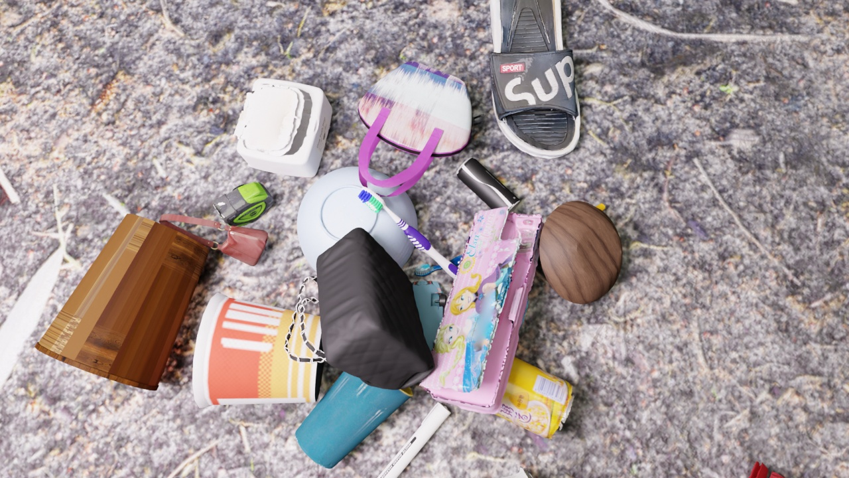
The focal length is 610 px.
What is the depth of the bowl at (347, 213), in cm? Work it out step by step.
Edge pixels: (297, 217), (417, 217)
True size ≈ 14.2 cm
Apparent size = 417 − 297 = 120 px
Depth = focal length × true size / apparent size = 610 × 14.2 / 120 = 72.2 cm
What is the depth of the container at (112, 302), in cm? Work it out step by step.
Edge pixels: (153, 220), (92, 373)
True size ≈ 18.7 cm
Apparent size = √((153 − 92)² + (373 − 220)²) = 165 px
Depth = focal length × true size / apparent size = 610 × 18.7 / 165 = 69.1 cm
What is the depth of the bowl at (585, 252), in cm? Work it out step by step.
Edge pixels: (581, 201), (581, 304)
True size ≈ 11.7 cm
Apparent size = 304 − 201 = 103 px
Depth = focal length × true size / apparent size = 610 × 11.7 / 103 = 69.3 cm
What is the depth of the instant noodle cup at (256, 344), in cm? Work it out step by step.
Edge pixels: (193, 367), (322, 367)
True size ≈ 14.4 cm
Apparent size = 322 − 193 = 129 px
Depth = focal length × true size / apparent size = 610 × 14.4 / 129 = 68.1 cm
